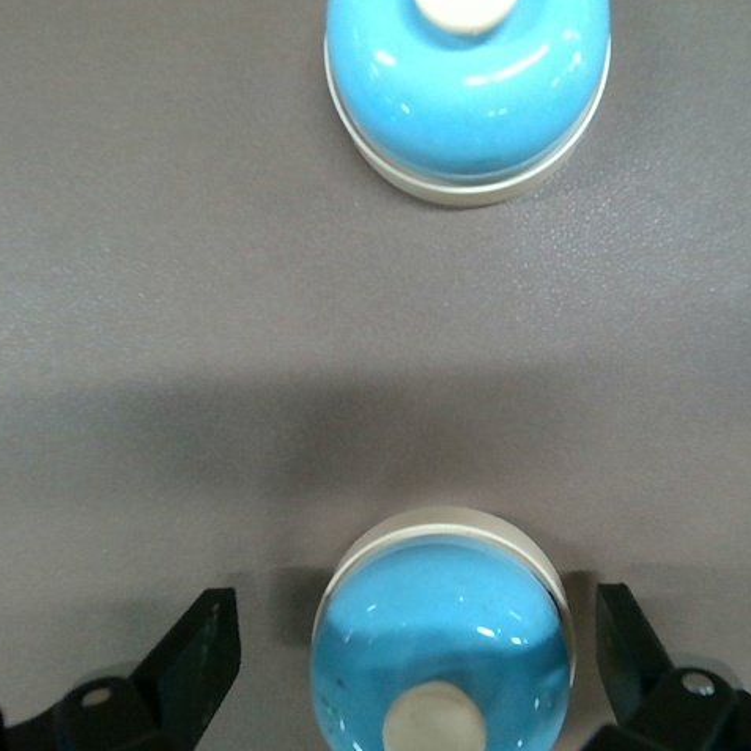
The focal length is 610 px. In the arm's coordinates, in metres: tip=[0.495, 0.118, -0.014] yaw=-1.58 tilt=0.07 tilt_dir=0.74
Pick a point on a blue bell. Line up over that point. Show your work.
Blue bell: at (441, 641)
Where the gripper would land: (417, 597)
Gap right in the picture: about 0.010 m
Gap up in the picture: about 0.010 m (measured in the arm's xy plane; from this camera angle, the point appears below the landing spot)
Picture right, in the arm's axes = (cos(yaw), sin(yaw)) = (cos(-1.58), sin(-1.58)) = (-0.009, -1.000)
Picture up, in the arm's axes = (-sin(yaw), cos(yaw)) = (1.000, -0.009)
Move = gap right * picture right + gap up * picture up = 0.010 * (-0.009, -1.000) + 0.010 * (1.000, -0.009) = (0.010, -0.010) m
Target = tip + move = (0.495, 0.118) + (0.010, -0.010) = (0.505, 0.108) m
Distance to move = sqrt(0.010^2 + (-0.010)^2) = 0.014 m
Lined up before moving (within 0.02 m)? 0.014 < 0.02, so yes
